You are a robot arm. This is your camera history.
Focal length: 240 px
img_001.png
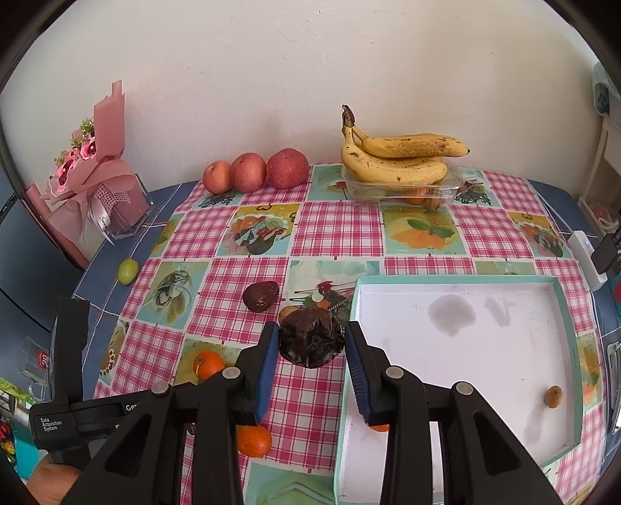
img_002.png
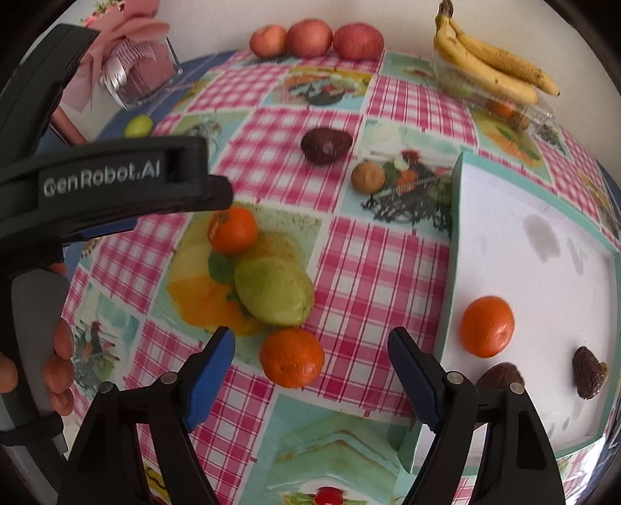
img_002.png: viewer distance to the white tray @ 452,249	13.6 centimetres.
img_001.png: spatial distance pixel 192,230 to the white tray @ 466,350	45.2 centimetres.
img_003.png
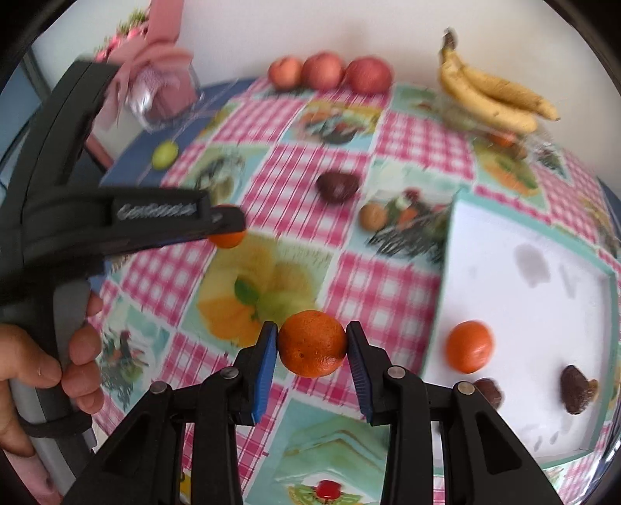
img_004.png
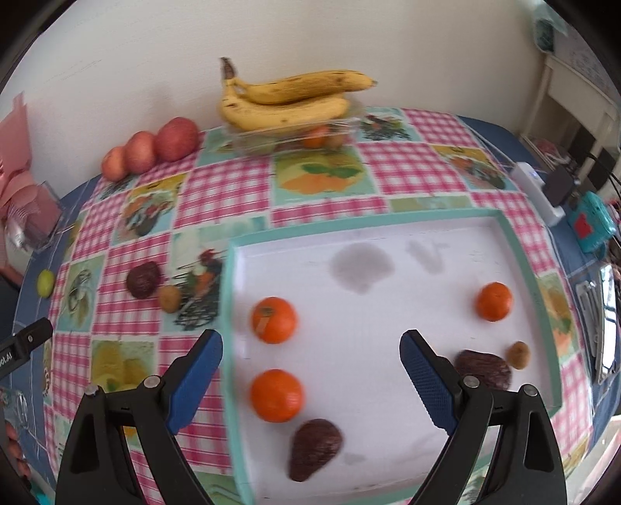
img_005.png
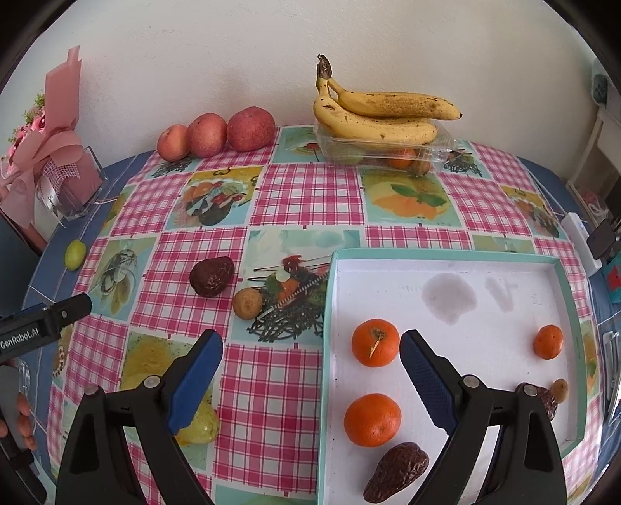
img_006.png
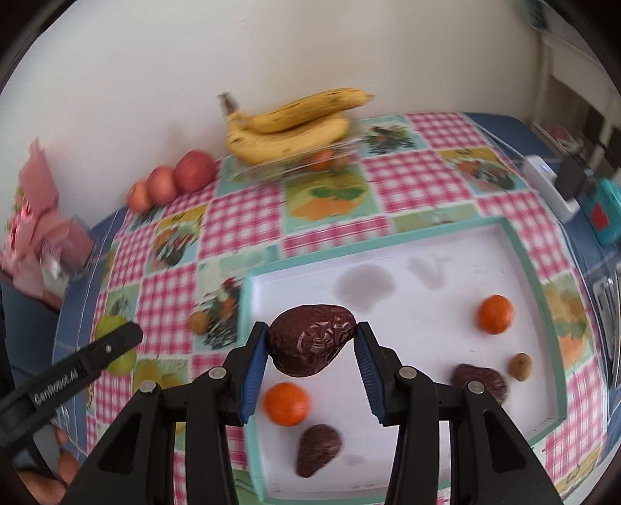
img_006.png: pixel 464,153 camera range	28.7 centimetres.
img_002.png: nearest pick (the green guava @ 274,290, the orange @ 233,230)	The green guava.
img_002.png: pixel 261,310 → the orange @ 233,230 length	5.6 centimetres.
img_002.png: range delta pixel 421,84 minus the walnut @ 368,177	6.8 centimetres.
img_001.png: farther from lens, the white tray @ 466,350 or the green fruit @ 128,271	The green fruit.
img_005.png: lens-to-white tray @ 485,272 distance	20.1 centimetres.
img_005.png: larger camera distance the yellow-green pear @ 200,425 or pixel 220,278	Pixel 220,278.
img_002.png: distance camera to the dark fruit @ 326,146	16.6 centimetres.
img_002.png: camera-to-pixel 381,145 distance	18.9 centimetres.
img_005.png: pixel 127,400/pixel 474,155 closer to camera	Pixel 127,400.
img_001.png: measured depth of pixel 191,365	24.7 centimetres.
